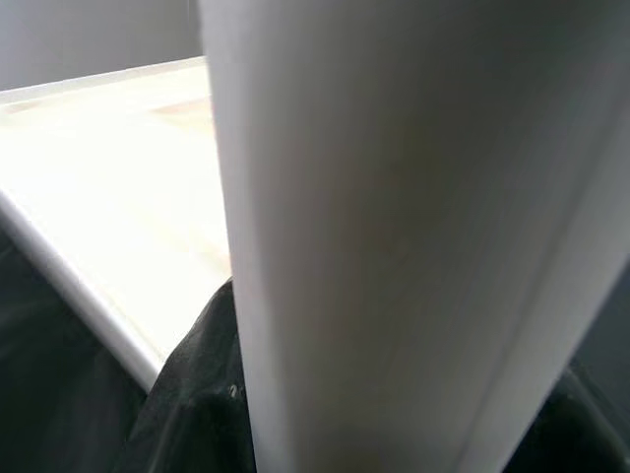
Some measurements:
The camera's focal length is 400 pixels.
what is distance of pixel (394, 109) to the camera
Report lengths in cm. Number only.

3.9

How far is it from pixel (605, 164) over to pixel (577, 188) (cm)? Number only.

0.6

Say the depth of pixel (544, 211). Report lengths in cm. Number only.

5.6

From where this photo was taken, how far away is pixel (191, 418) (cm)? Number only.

5.6

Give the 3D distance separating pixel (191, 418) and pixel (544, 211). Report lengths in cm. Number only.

5.8

